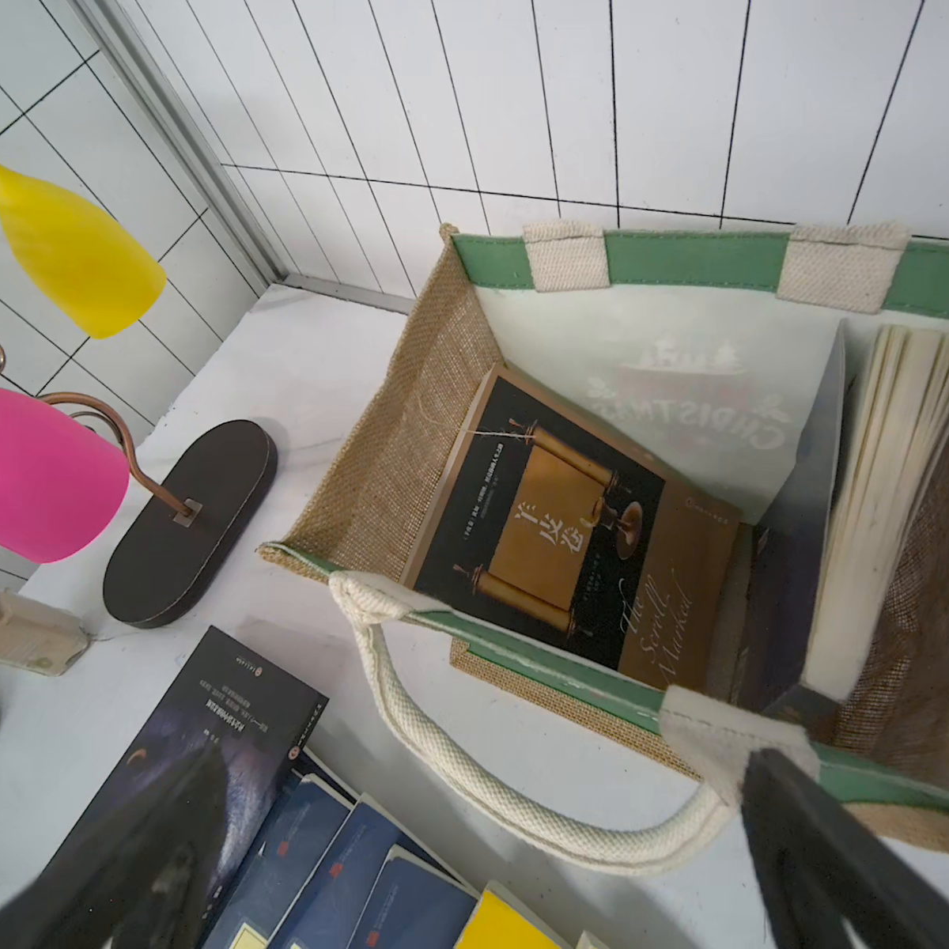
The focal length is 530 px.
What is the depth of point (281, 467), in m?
0.562
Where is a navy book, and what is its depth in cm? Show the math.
Location: (310, 812)
Edge pixels: (249, 855), (302, 888)
Apparent size = √((302 − 249)² + (888 − 855)²) = 62 px
Real size ≈ 4.0 cm
Distance = focal length × real size ÷ apparent size = 530 × 4.0 ÷ 62 = 34.2 cm
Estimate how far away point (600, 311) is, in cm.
27.8
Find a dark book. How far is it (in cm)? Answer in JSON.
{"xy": [236, 706], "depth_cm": 39.8}
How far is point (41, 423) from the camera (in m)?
0.315
